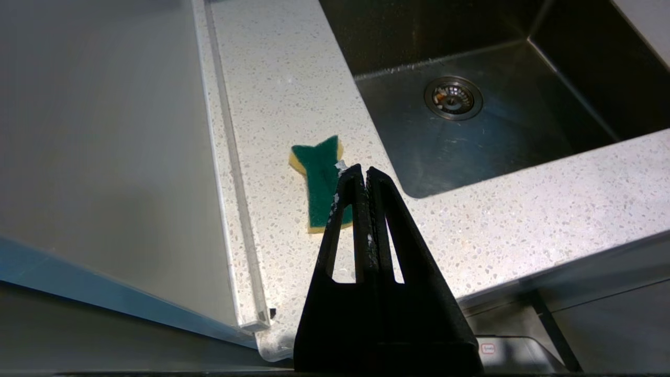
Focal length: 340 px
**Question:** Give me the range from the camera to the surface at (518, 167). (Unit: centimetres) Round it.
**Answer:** The camera is 60 cm from the surface at (518, 167).

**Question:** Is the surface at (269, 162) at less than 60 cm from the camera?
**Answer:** yes

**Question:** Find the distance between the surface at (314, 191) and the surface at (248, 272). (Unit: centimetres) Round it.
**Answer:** Around 9 cm.

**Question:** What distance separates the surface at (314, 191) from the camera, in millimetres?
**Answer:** 301 mm, roughly.

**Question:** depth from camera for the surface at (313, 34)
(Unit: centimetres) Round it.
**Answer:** It's 45 cm away.

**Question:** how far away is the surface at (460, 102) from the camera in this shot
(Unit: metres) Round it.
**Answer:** That's 0.68 m.

